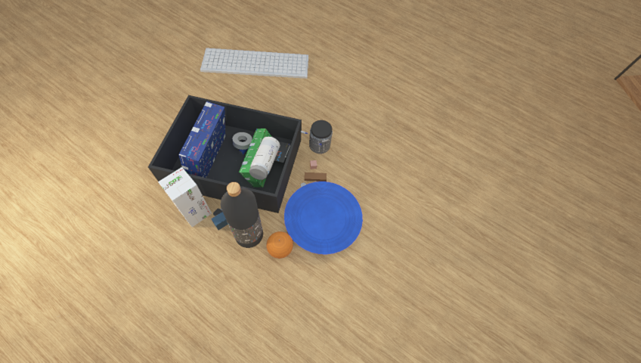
From the lens, pixel (x=306, y=94) is about 135.4 cm away.
Looking at the keyboard at (x=255, y=63) and the jar at (x=264, y=158), the one further back is the keyboard.
Between pixel (x=212, y=58) and pixel (x=156, y=192), the one that lies farther from the camera is pixel (x=212, y=58).
Pixel (x=274, y=204) lies at roughly 104.1 cm from the camera.
Measured from the camera, the closer of pixel (x=69, y=131) and the box at (x=186, y=197) is the box at (x=186, y=197).
